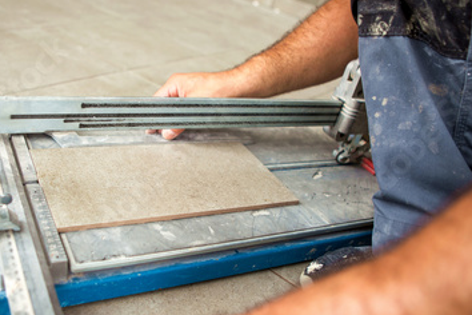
**Question:** Tell me the distance from the viewpoint to the blue frame.
1) 492 mm 2) 722 mm 3) 335 mm
**Answer:** 2

**Question:** The beige tile on cutter at 155,183 from the blue frame at 115,280, distance?
1) 282 mm 2) 58 mm 3) 98 mm 4) 166 mm
**Answer:** 4

**Question:** Please tell me the depth of the tile cutter at 23,230 as seen from the camera.
1) 692 mm 2) 347 mm 3) 174 mm 4) 87 mm
**Answer:** 1

**Question:** How far into the scene is the point at 374,91, counting from the camera?
1) 777 mm 2) 1602 mm 3) 3305 mm
**Answer:** 1

**Question:** Let me know whether the beige tile on cutter at 155,183 is farther from the camera than 600 mm.
1) Yes 2) No
**Answer:** 1

